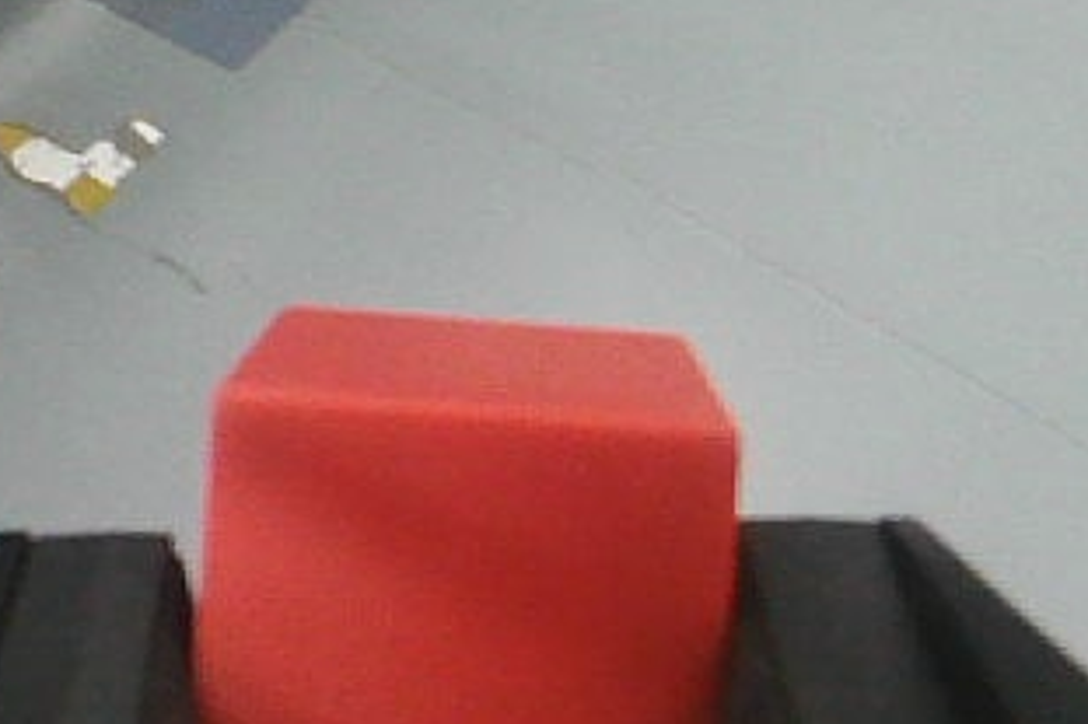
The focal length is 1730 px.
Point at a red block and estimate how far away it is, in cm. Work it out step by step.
Position in the image: (470, 655)
Edges: (196, 604), (730, 645)
Span in the image = √((730 - 196)² + (645 - 604)²) = 536 px
Actual span ≈ 3.1 cm
Distance from the camera = focal length × actual span / span in the image = 1730 × 3.1 / 536 = 10.0 cm
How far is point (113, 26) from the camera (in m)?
1.599
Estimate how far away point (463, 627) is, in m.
0.103
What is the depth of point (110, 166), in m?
1.439
